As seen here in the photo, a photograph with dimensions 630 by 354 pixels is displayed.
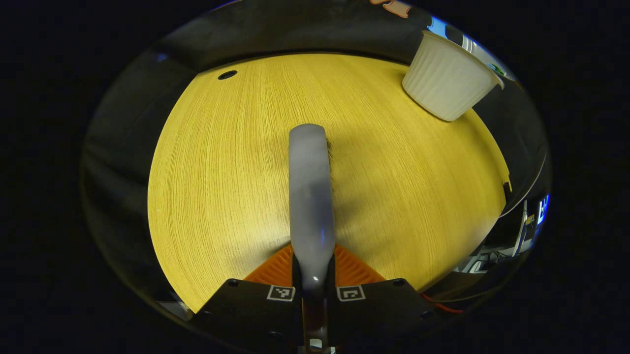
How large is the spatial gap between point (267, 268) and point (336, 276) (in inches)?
1.97

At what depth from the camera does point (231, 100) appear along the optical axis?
189 mm

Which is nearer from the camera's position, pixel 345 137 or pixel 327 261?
pixel 327 261

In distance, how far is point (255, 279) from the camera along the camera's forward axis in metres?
0.082

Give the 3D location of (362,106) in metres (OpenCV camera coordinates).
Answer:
(0.069, -0.120, 0.198)

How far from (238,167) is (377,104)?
0.717 ft

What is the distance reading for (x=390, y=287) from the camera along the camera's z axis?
2.48 inches

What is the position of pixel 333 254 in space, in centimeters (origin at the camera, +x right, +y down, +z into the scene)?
(1.5, 7.0, 11.5)

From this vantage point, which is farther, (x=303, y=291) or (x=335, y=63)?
(x=335, y=63)

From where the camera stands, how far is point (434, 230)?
14.9 cm

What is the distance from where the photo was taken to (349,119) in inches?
7.36

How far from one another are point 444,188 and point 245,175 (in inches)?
10.23

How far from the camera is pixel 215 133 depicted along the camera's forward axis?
170 millimetres

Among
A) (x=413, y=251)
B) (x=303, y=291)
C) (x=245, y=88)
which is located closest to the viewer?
(x=303, y=291)

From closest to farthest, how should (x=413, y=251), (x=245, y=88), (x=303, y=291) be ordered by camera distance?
(x=303, y=291) < (x=413, y=251) < (x=245, y=88)

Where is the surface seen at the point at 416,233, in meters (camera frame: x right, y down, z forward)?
(0.120, 0.073, 0.147)

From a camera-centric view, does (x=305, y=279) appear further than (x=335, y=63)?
No

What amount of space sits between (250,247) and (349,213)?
0.108 m

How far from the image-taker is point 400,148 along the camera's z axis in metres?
0.180

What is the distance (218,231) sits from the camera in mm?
138

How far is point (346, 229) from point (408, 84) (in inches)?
11.81

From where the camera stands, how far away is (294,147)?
13.5 centimetres

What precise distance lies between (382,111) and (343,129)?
8.1 centimetres
